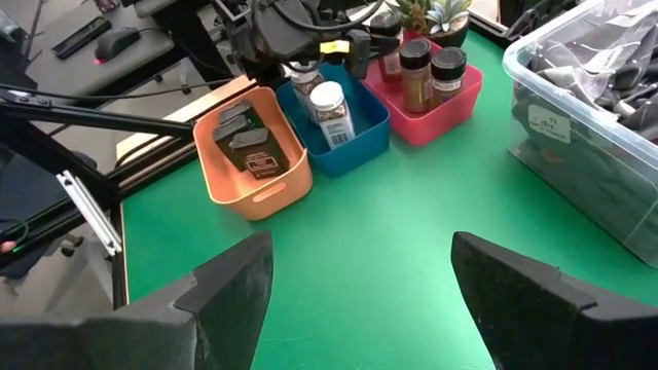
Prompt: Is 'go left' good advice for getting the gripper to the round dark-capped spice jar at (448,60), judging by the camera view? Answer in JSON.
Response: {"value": "no"}

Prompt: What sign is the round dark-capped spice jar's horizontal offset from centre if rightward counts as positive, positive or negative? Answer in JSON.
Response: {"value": "positive"}

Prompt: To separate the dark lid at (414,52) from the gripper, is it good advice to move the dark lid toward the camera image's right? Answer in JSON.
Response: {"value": "yes"}

